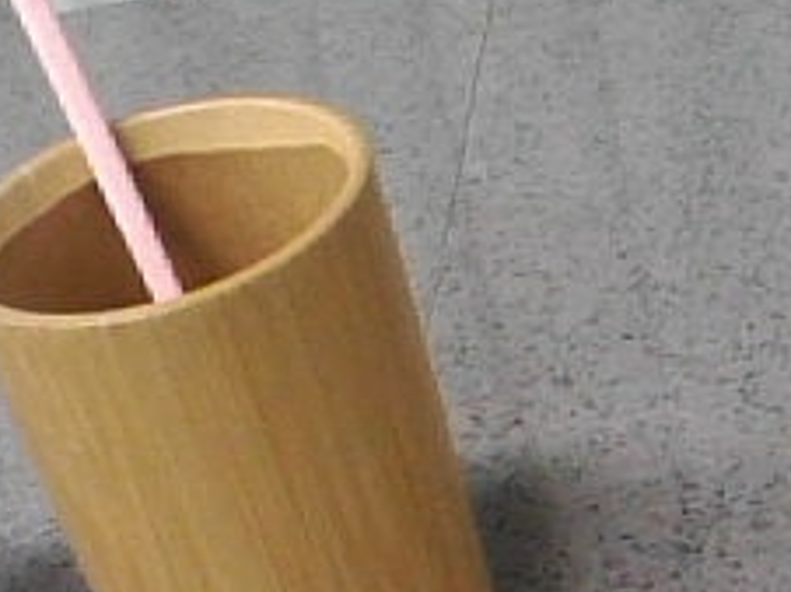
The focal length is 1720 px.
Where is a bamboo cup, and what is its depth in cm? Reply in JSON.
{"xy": [236, 439], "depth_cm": 30.5}
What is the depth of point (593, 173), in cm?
55.6
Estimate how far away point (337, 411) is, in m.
0.311
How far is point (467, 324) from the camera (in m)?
0.505
